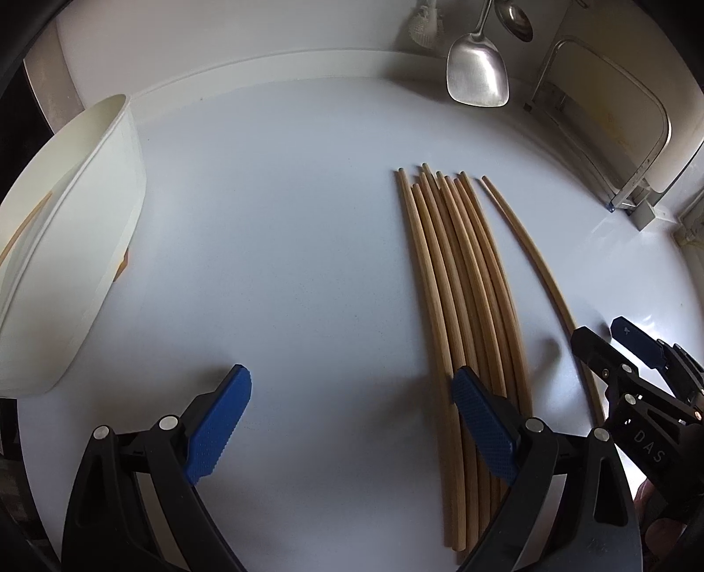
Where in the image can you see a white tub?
(66,246)

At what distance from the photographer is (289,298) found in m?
0.134

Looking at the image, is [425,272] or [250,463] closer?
[250,463]

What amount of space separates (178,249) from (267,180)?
0.248 feet

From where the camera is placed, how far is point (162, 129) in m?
0.209

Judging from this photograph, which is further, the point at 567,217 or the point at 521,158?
the point at 521,158

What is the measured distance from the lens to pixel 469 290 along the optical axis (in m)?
0.136

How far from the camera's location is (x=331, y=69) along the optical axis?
9.80 inches

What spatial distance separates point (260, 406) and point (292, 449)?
25 millimetres

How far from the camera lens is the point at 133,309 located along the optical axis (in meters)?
0.124

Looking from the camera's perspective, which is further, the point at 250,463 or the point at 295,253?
the point at 295,253

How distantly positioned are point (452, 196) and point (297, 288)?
0.380 feet

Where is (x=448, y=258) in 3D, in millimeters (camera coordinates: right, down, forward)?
(53, -19, 144)

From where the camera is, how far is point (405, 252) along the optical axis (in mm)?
149

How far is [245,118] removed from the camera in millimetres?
208

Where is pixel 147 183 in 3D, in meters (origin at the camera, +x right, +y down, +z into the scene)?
(-0.177, -0.094, 0.169)

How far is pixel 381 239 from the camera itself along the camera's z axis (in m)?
0.152

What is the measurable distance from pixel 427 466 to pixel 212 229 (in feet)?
0.582
